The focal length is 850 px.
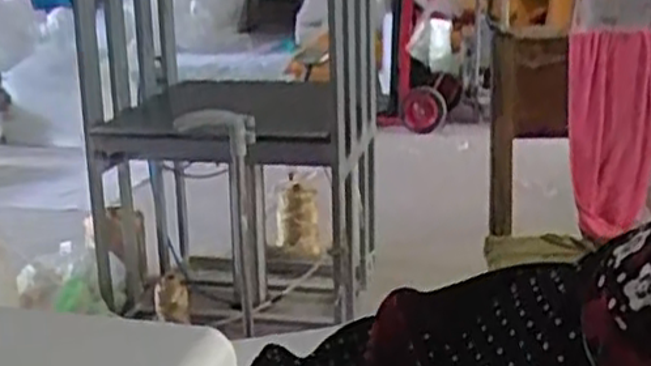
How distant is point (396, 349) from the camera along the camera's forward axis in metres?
0.321

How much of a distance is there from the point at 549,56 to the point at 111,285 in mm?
1276

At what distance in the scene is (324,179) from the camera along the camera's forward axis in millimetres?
2528

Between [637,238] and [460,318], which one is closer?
[637,238]

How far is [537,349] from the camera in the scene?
0.287 meters

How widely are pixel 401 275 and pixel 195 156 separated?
3.326 ft

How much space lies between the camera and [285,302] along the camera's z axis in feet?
6.903

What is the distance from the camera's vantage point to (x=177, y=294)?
2.039m

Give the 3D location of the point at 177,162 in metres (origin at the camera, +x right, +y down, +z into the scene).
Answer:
(-0.376, -0.051, 2.159)

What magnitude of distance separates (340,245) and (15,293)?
0.862 metres

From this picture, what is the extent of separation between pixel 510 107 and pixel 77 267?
126.0 centimetres

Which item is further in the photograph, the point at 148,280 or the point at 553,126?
the point at 148,280

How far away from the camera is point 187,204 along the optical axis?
2394 millimetres

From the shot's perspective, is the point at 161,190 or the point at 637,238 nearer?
the point at 637,238

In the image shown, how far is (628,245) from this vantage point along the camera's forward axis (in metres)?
0.279

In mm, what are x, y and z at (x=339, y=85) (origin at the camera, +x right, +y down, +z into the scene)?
(28, -202, 1759)

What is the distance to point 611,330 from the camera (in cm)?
26.4

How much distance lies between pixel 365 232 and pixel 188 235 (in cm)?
56.7

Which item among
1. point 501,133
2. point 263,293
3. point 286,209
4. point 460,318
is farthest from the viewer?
point 286,209

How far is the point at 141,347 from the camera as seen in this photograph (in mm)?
639

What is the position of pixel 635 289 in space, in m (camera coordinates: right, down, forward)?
(0.096, 0.033, 0.262)

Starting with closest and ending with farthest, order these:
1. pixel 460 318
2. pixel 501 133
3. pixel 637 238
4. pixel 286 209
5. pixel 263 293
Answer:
1. pixel 637 238
2. pixel 460 318
3. pixel 501 133
4. pixel 263 293
5. pixel 286 209

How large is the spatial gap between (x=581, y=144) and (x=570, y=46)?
0.581ft
